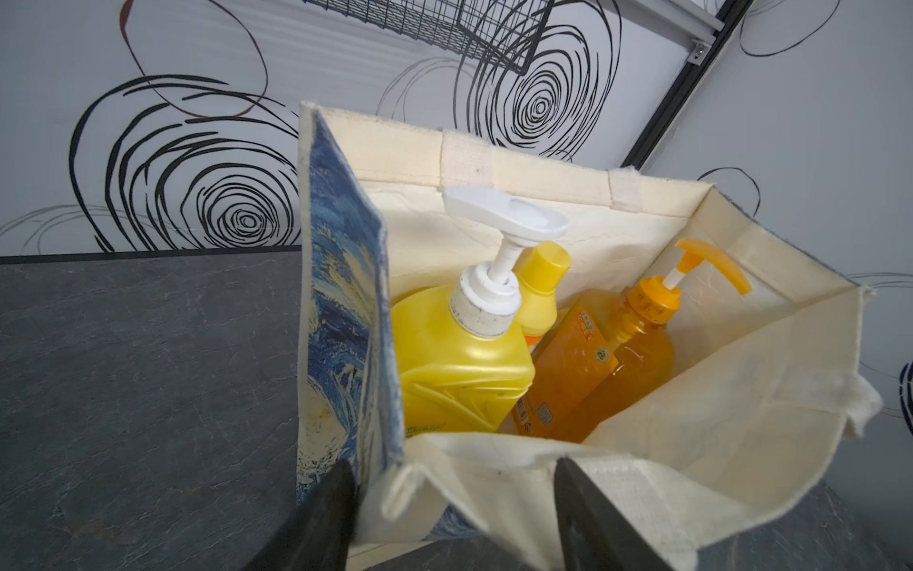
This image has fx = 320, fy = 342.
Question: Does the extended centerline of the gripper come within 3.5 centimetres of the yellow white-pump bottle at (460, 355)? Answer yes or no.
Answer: Yes

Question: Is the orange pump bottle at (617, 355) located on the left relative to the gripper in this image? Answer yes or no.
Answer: No

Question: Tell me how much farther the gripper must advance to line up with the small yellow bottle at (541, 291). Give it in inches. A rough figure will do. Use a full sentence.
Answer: Counting only the direction the gripper points, the small yellow bottle at (541, 291) is ahead of the jaw tips by 5 inches.

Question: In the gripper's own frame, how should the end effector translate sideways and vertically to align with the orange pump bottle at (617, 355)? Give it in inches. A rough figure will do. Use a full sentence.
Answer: To center the orange pump bottle at (617, 355) on the tool axis, the gripper moves 5 inches right and 3 inches down.

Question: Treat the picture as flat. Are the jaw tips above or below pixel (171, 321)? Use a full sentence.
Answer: In the picture, the jaw tips are below pixel (171, 321).

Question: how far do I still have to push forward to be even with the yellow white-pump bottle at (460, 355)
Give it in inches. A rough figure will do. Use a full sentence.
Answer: The gripper's remaining advance to be level with the yellow white-pump bottle at (460, 355) is 3 inches.

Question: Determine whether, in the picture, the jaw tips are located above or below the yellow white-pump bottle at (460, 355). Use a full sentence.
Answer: In the picture, the jaw tips are below the yellow white-pump bottle at (460, 355).

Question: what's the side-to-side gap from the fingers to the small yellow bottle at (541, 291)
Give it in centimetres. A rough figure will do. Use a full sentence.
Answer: Lining my fingers up with the small yellow bottle at (541, 291) takes a sideways move of 6 centimetres right.

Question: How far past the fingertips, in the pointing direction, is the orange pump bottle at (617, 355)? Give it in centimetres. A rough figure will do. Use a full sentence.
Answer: The orange pump bottle at (617, 355) lies ahead of the gripper tips, along the gripper axis, by 15 centimetres.

